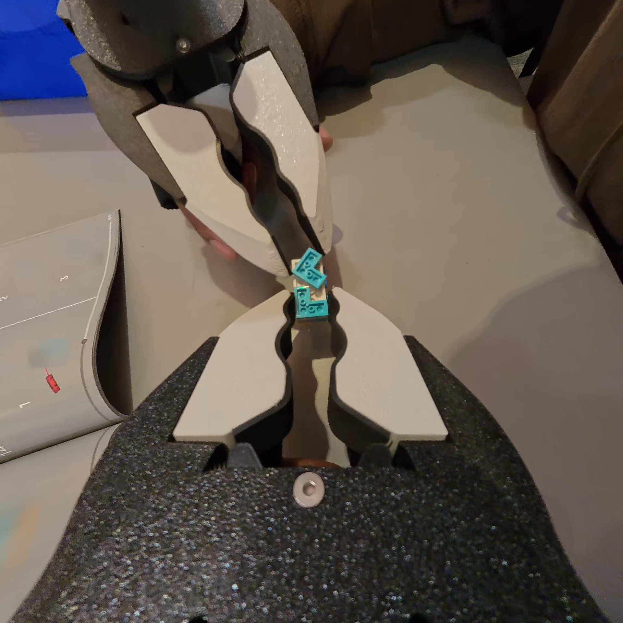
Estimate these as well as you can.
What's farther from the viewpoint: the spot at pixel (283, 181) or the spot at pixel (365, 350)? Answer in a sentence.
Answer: The more distant is the spot at pixel (283, 181).
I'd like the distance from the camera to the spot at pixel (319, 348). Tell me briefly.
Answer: About 172 mm.
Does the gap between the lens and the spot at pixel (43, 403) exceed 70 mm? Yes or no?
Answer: yes
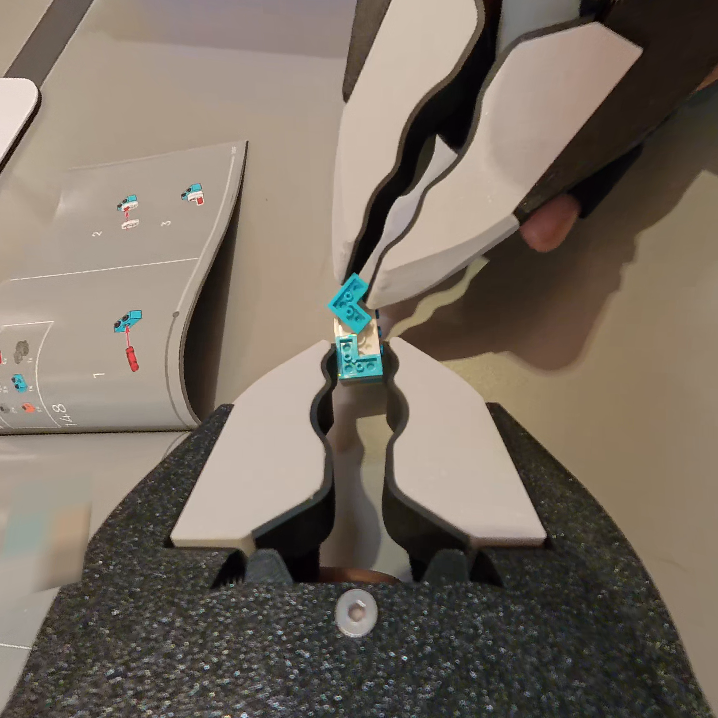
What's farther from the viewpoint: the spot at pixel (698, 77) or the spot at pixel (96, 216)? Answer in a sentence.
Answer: The more distant is the spot at pixel (96, 216).
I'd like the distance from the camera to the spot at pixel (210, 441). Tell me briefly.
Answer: About 83 mm.
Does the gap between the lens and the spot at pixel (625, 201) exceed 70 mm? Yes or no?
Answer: yes
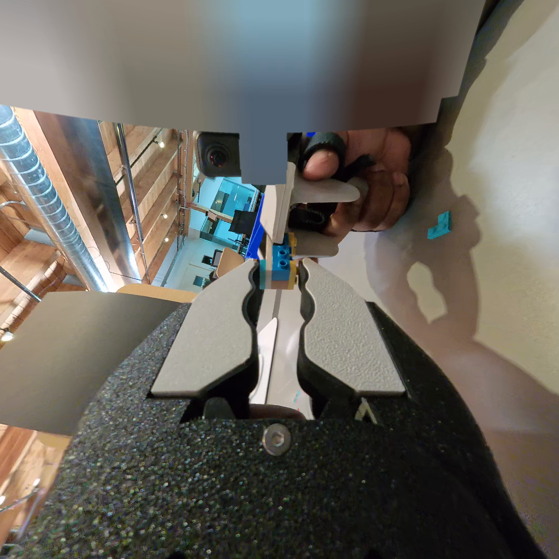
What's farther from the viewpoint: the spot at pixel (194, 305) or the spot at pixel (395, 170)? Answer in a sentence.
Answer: The more distant is the spot at pixel (395, 170).
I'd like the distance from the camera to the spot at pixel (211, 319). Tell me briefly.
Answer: About 86 mm.
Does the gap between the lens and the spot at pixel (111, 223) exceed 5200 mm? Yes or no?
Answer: no
